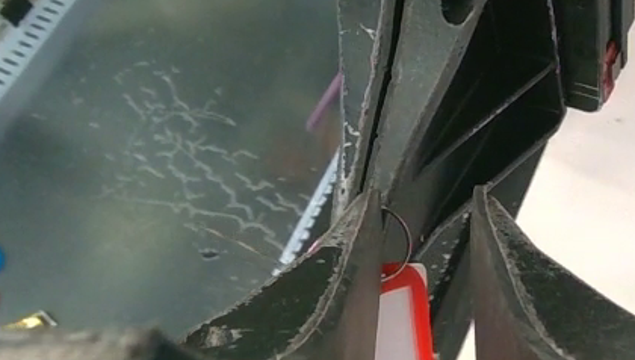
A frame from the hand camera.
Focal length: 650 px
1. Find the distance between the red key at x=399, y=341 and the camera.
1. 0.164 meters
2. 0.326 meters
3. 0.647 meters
1.
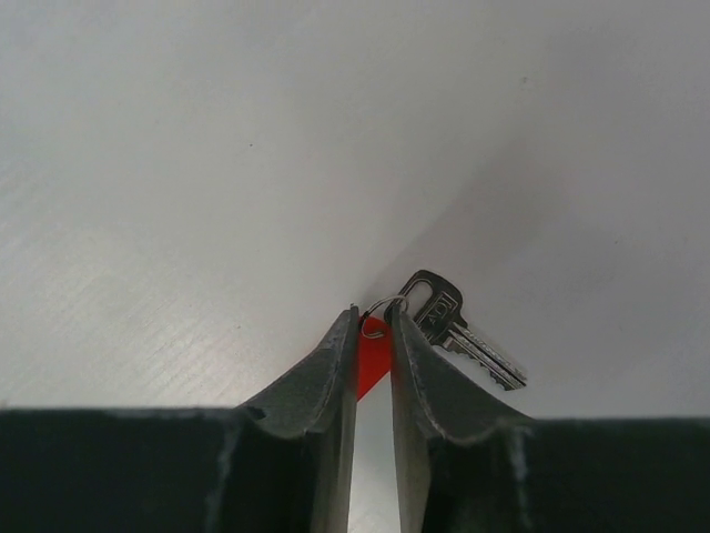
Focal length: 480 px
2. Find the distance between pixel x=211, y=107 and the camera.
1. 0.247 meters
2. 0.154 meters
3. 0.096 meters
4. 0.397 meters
2.
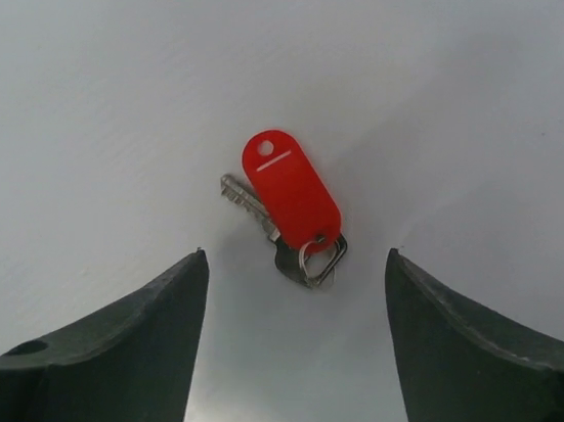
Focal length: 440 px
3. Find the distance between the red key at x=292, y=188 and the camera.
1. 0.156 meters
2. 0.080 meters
1.
